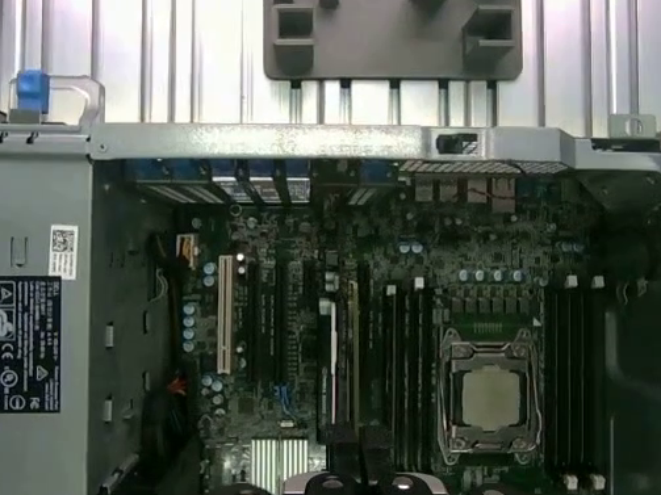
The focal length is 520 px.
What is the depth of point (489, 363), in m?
0.390
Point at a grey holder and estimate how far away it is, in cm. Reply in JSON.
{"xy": [371, 1], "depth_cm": 41.4}
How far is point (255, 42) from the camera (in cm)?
41.7
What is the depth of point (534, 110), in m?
0.421
